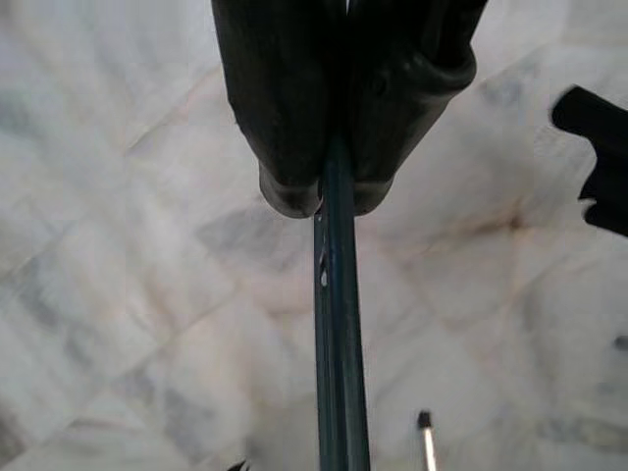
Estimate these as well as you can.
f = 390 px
Camera distance of the surface at (153, 411)?
Answer:
Approx. 82cm.
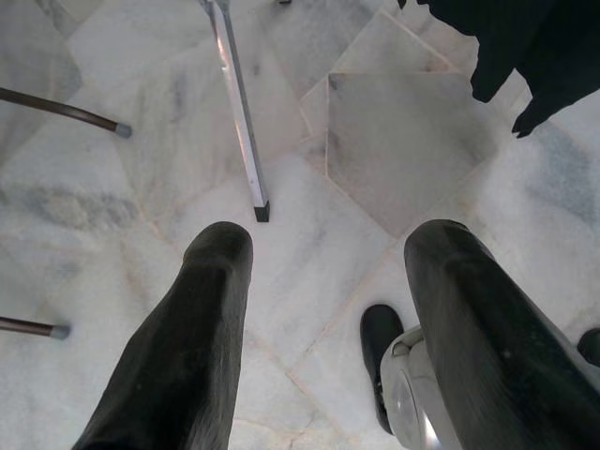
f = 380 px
Camera distance of the surface at (97, 84)?
Answer:
Approx. 77cm.
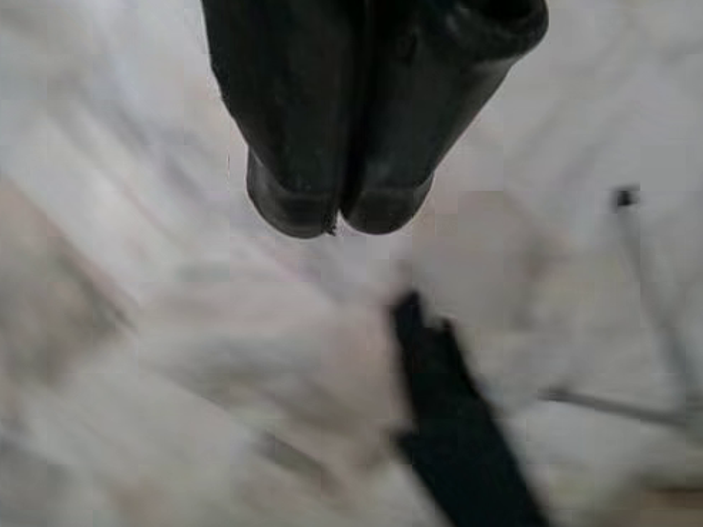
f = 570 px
Camera distance of the surface at (575, 73)?
Answer:
Approx. 86cm.
